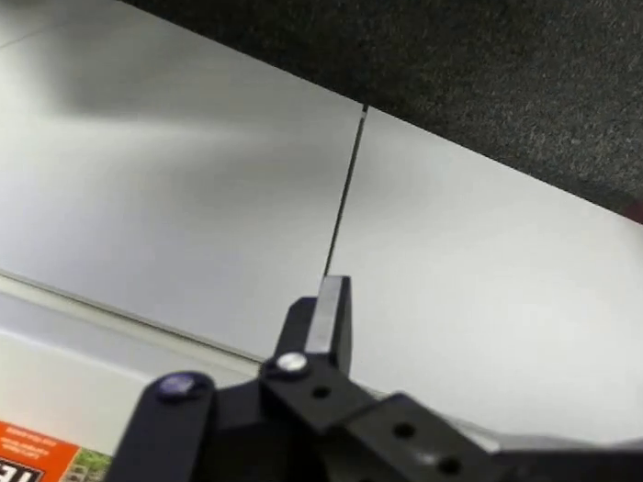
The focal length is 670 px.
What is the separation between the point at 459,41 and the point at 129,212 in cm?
82.1

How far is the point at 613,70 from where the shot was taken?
1255 millimetres

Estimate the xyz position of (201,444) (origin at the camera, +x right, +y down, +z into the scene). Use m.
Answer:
(-0.018, 0.031, 0.105)

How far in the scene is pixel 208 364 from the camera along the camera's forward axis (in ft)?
1.738

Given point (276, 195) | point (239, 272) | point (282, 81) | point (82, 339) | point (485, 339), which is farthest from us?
point (282, 81)

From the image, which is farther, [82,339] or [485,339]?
[485,339]

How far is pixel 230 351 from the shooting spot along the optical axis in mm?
552

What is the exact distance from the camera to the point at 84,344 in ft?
1.656

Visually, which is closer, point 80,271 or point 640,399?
point 80,271

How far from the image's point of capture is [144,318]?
1.797 feet

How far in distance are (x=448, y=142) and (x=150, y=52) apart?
54.3cm

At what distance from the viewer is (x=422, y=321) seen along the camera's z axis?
0.685 m

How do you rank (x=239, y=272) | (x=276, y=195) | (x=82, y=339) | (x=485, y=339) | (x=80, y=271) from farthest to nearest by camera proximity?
(x=276, y=195) > (x=485, y=339) > (x=239, y=272) > (x=80, y=271) > (x=82, y=339)

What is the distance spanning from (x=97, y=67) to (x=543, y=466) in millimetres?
927

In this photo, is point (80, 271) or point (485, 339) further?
point (485, 339)

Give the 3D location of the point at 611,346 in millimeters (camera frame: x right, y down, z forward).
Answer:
(354, 130, 790)

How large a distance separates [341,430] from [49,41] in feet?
3.145

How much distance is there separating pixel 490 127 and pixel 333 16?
379 mm

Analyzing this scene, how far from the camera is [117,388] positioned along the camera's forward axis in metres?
0.502

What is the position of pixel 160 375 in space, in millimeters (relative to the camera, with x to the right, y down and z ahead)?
(-114, 97, 505)

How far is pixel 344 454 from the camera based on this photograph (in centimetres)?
9.4

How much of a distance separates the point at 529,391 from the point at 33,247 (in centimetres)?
46.2

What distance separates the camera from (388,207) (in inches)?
35.06
